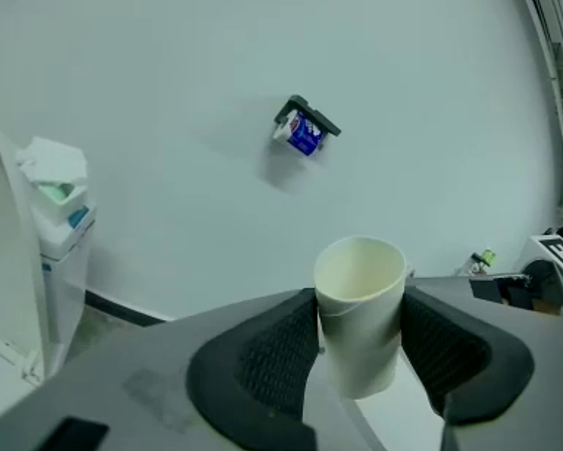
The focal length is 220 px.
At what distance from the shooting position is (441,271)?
4.317 feet

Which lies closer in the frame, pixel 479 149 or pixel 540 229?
pixel 479 149

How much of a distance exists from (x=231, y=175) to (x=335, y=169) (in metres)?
0.358

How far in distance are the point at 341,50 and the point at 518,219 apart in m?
2.312

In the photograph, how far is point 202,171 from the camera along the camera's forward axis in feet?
2.272

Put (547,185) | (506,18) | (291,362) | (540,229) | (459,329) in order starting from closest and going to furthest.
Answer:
(459,329) → (291,362) → (506,18) → (547,185) → (540,229)

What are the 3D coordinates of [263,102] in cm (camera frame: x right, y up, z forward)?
(-6.9, 35.9, 61.1)

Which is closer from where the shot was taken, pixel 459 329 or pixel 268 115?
pixel 459 329

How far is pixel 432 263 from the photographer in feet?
4.044

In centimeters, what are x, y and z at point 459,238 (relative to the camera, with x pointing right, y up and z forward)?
(116.5, -14.1, 118.7)

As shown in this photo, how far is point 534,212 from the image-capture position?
144.9cm

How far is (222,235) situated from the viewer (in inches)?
32.38

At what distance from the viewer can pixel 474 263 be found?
143.8 cm

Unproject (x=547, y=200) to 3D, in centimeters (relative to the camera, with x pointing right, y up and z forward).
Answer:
(317.9, 12.8, 145.8)

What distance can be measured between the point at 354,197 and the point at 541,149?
6.483ft

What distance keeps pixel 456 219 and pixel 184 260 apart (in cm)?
142.4

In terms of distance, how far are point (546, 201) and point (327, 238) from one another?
9.891ft

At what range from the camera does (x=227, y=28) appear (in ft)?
1.600

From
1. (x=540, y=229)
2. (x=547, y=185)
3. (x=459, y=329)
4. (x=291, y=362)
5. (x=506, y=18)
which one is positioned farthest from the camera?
(x=540, y=229)

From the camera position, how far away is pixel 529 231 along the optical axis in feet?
5.352

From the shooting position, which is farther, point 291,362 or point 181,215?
point 181,215

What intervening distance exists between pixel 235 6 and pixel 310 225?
0.768m

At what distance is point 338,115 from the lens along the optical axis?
66.0 cm
